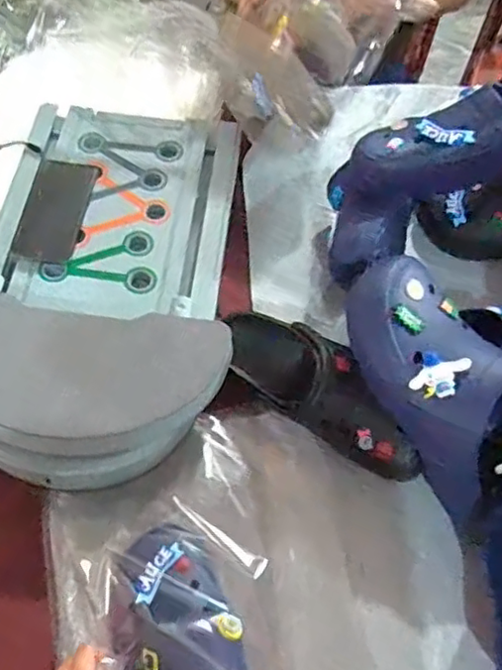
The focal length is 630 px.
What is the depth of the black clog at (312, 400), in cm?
68.5
